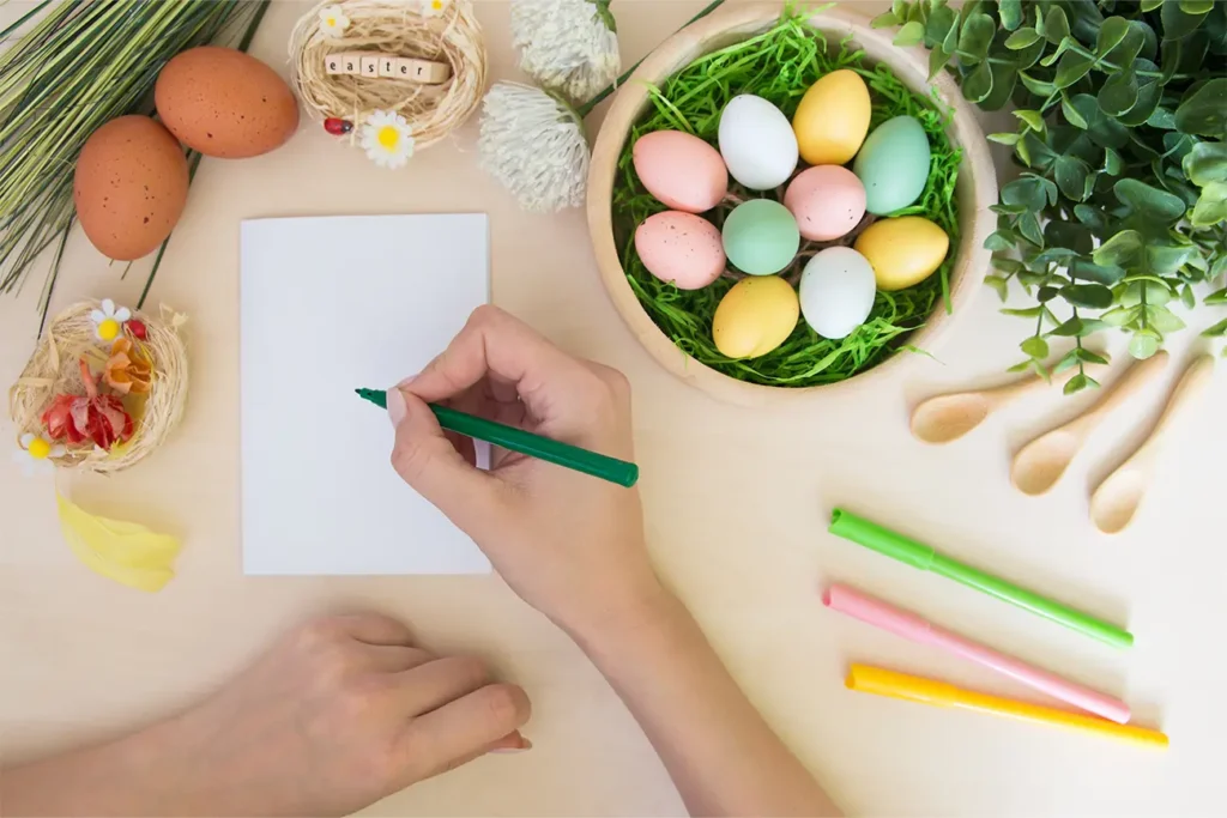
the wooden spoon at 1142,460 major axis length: 88 mm
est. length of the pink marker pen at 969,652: 137 mm
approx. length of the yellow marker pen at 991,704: 137 mm
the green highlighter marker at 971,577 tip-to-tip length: 138 mm
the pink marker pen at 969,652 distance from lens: 448 mm
